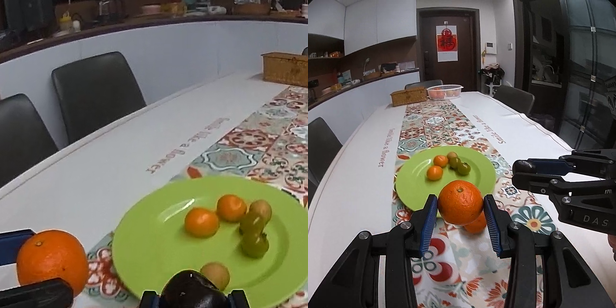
[request] Determine the distance from the spot at column 121, row 234 to the spot at column 208, row 174. Report lengths in mm.
[reply] ~182 mm.
[request] Determine the distance from the spot at column 125, row 3 to the spot at column 56, row 218. Report lengths in mm.
[reply] ~1690 mm.
[request] Determine the distance from the spot at column 12, row 183 to the spot at column 247, row 44. Report lengths in mm.
[reply] ~1793 mm.
